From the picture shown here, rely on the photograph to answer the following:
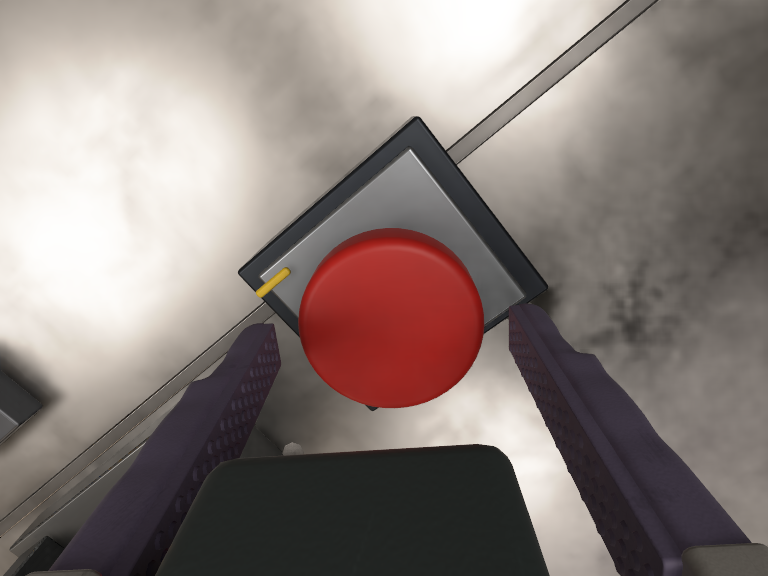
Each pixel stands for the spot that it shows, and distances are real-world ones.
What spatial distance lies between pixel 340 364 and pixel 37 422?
0.274m

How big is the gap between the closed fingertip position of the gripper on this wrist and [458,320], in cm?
2.4

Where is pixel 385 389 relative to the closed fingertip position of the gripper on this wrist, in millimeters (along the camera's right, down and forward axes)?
(-2, 21, 11)

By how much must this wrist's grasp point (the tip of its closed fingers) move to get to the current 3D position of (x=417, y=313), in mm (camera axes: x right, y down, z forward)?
(9, -8, 0)

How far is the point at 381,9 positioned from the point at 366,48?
19mm

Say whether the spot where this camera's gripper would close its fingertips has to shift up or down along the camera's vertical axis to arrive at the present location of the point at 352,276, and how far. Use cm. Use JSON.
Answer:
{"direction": "up", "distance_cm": 2.1}

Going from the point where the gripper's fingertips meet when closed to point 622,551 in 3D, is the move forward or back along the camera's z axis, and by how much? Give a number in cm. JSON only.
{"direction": "back", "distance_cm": 8.6}

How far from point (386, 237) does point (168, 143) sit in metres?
0.166

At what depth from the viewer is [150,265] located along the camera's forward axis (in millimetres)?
285

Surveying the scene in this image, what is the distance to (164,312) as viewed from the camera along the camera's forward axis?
11.61 inches

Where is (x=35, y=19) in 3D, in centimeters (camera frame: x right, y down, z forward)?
(-17.7, -13.6, 24.1)

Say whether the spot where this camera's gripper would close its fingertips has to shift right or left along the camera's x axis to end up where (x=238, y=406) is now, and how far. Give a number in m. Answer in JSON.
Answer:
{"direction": "left", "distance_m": 0.042}

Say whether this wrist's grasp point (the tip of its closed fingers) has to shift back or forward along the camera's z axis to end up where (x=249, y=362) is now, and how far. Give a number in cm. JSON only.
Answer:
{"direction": "back", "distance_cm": 2.8}

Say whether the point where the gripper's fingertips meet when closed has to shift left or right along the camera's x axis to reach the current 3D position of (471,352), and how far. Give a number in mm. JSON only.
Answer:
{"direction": "right", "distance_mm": 29}

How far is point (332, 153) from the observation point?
0.852 ft

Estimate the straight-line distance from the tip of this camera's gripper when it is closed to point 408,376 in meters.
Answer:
0.019

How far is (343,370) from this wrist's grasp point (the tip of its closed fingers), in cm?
2.4

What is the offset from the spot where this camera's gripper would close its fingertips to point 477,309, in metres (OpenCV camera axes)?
(0.030, -0.009, 0.000)

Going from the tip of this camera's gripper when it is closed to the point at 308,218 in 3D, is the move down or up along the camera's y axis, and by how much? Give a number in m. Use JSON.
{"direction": "up", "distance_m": 0.048}

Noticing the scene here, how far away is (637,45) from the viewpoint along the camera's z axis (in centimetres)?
23.8
